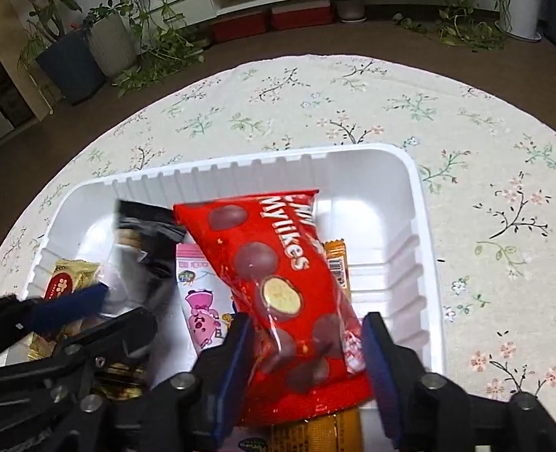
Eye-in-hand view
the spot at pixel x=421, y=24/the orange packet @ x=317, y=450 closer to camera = The orange packet @ x=317, y=450.
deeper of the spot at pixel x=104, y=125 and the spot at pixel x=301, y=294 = The spot at pixel x=104, y=125.
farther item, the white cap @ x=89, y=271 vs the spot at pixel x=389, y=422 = Not visible.
